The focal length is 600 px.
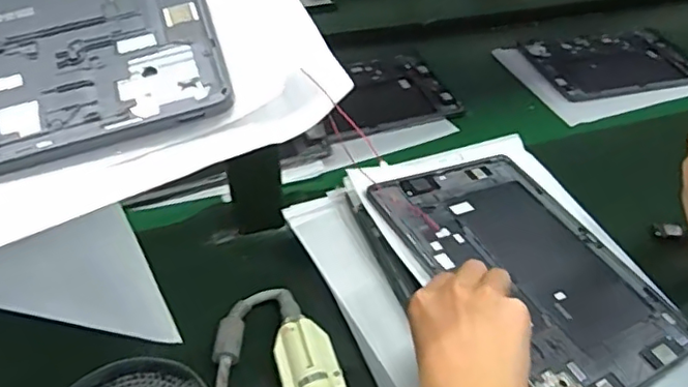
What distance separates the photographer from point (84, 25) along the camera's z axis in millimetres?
272

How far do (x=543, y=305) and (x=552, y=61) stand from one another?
0.539 meters

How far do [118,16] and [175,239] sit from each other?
13.51 inches

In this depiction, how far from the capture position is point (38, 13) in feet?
0.919

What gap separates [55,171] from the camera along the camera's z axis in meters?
0.245

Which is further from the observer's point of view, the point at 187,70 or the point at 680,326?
the point at 680,326

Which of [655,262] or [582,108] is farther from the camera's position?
[582,108]

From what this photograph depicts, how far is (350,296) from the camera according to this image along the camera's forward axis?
0.499 metres

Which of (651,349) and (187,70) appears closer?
(187,70)

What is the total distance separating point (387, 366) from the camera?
17.64 inches

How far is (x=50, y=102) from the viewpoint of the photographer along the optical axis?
0.254m

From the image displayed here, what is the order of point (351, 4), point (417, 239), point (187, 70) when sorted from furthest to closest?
point (351, 4), point (417, 239), point (187, 70)

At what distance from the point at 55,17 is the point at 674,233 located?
22.44 inches

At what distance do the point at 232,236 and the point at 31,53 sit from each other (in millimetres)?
337

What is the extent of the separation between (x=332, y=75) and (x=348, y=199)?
1.069ft

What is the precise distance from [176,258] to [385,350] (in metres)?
0.222

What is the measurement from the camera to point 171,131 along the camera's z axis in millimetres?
249

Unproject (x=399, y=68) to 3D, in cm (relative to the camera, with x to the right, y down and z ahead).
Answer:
(8.1, -17.6, 84.7)

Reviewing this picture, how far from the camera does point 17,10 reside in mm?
281

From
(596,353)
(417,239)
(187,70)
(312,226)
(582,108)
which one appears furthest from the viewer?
(582,108)

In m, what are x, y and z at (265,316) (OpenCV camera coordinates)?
(-0.064, 0.103, 0.521)

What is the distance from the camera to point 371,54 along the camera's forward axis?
882 mm

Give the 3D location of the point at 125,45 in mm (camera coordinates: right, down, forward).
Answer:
(-89, -62, 267)
